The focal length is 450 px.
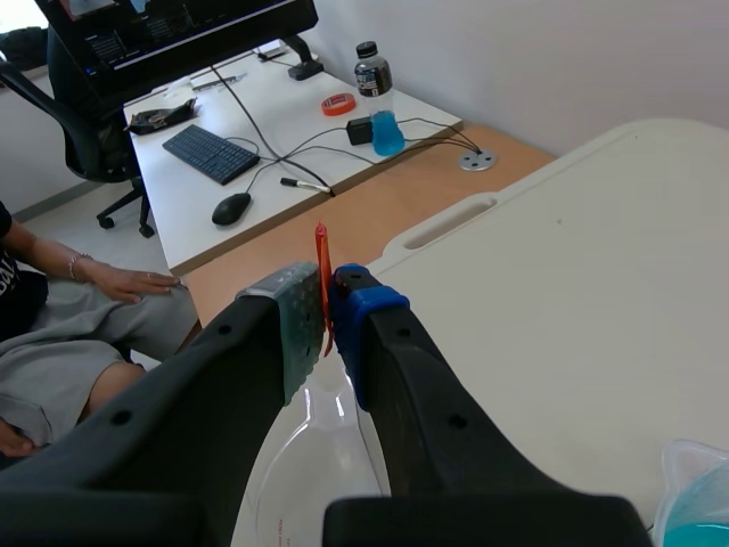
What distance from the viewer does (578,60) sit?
0.686 metres

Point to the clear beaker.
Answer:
(313,467)

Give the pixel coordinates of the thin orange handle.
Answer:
(321, 256)

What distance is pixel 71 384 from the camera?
93.9 centimetres

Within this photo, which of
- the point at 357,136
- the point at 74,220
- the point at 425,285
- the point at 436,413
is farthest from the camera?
the point at 74,220

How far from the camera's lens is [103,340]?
108.5 cm

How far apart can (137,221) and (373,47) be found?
2047 mm

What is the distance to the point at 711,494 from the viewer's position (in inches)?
7.33

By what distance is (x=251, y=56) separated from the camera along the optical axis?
171.2 cm

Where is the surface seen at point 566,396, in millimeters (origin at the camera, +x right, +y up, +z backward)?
(125, -80, -283)

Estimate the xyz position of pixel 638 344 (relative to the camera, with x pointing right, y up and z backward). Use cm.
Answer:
(17.9, -5.0, -29.6)

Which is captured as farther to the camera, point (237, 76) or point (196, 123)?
point (237, 76)

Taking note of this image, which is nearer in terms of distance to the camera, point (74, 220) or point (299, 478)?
point (299, 478)

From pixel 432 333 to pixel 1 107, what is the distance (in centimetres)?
301.1

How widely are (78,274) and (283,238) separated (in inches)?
24.30

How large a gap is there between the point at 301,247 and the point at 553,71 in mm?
522

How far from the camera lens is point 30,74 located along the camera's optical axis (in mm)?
2257

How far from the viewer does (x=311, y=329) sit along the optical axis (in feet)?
0.396

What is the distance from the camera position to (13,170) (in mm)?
2536
